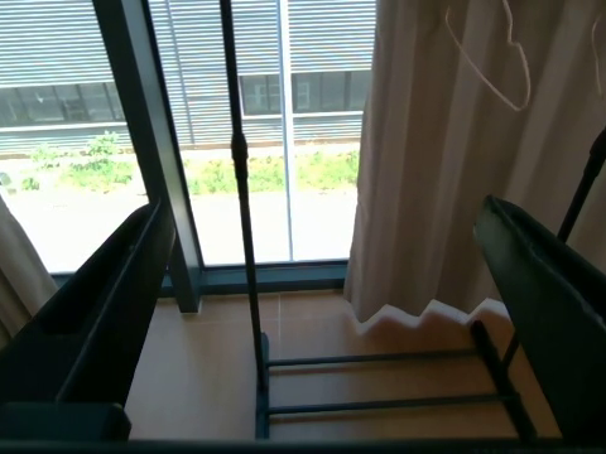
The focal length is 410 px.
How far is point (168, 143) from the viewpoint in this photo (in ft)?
3.90

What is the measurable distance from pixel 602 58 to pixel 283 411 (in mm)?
1216

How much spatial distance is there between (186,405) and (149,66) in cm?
98.5

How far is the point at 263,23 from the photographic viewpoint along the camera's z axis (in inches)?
42.79

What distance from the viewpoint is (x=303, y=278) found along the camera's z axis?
1.58m

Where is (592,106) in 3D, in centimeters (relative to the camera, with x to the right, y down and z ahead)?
(72.0, -30.1, 102.6)

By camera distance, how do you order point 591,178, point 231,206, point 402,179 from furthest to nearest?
point 231,206
point 402,179
point 591,178

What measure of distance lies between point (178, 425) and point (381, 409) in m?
0.60

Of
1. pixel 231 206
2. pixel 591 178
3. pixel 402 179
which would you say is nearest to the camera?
pixel 591 178

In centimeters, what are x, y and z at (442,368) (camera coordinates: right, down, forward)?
(43.9, 44.8, 130.5)

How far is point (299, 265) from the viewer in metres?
1.63

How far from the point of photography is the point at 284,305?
1.55 m

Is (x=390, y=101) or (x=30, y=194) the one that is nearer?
(x=390, y=101)

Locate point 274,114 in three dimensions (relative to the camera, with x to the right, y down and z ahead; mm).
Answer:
(-89, -345, 1250)

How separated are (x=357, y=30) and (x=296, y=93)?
241 millimetres

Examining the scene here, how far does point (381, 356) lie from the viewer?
4.385 feet

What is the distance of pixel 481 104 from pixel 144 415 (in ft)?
4.22

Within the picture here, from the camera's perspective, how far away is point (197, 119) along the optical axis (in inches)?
48.61

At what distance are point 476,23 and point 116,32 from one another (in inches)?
30.77

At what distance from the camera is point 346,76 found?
1196 mm

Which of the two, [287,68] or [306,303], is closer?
[287,68]

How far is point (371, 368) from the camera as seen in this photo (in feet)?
4.33

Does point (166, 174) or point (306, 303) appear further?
point (306, 303)
